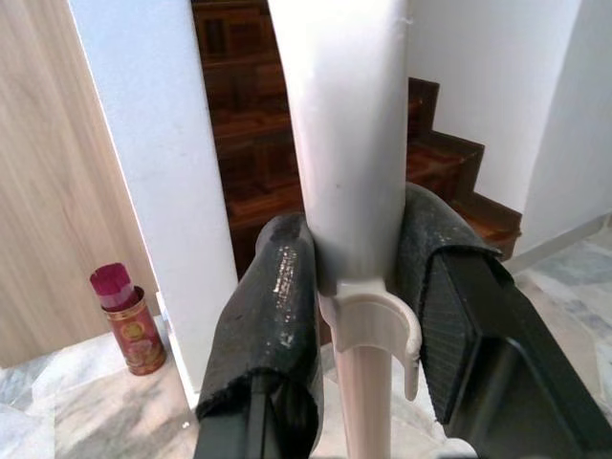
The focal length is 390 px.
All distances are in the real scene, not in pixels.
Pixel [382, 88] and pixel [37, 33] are 99.9 cm apart.
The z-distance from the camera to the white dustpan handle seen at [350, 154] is 6.9 cm.
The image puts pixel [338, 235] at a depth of 7.7 cm.
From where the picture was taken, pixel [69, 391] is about 101.6 cm away.
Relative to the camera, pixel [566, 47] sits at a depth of 94.2 cm.
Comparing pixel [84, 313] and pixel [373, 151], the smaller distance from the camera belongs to pixel [373, 151].
